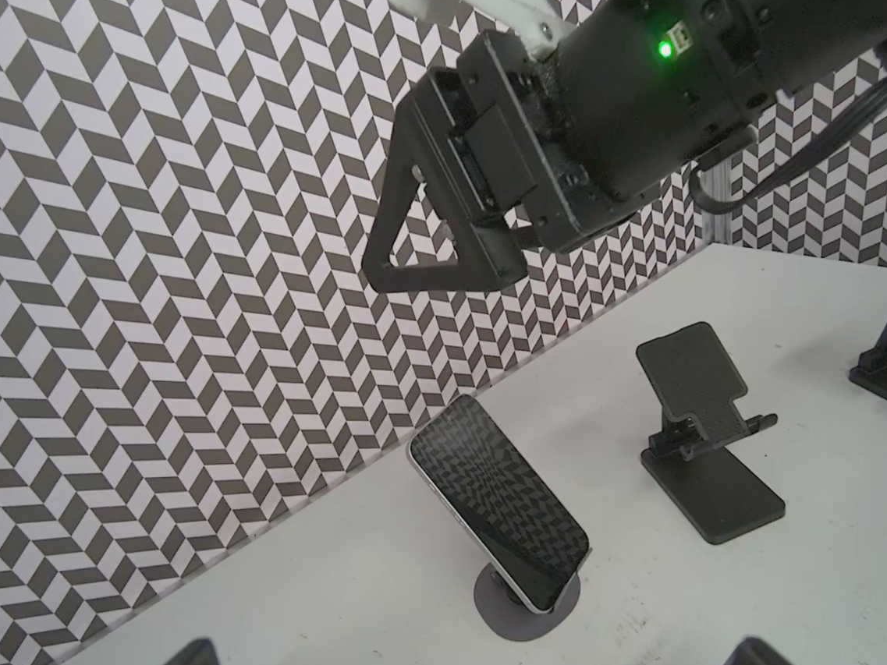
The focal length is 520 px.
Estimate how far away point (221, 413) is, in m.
0.543
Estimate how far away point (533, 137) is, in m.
0.161
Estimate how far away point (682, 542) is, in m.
0.414
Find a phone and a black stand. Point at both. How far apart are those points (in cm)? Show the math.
Phone: pixel (510, 511), depth: about 36.8 cm
Black stand: pixel (707, 482), depth: about 44.5 cm
Offset across the image: about 17.4 cm
Depth offset = 44.5 - 36.8 = 7.7 cm
Total distance = sqrt(offset across the image^2 + depth offset^2) = sqrt(17.4^2 + 7.7^2) = 19.0 cm
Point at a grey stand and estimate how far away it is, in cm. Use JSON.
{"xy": [510, 618], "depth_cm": 40.0}
